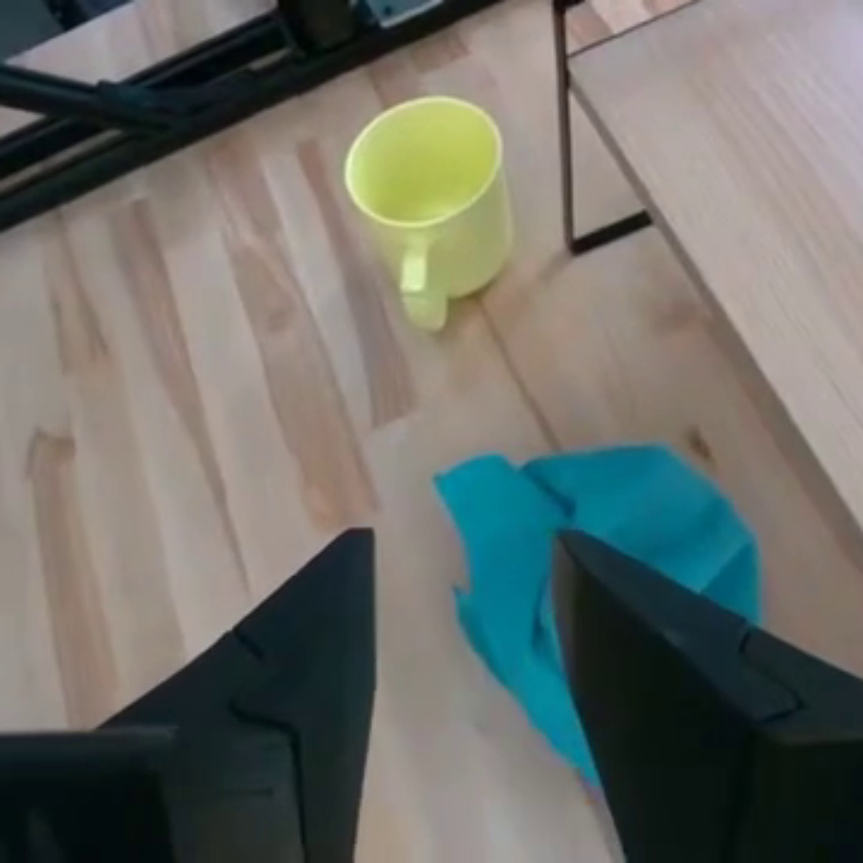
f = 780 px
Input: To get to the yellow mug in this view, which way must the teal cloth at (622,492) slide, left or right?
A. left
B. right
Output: A
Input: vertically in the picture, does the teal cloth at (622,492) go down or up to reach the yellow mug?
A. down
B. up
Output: B
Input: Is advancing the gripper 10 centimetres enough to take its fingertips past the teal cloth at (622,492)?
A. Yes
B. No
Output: B
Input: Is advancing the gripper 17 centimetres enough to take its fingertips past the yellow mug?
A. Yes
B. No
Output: B
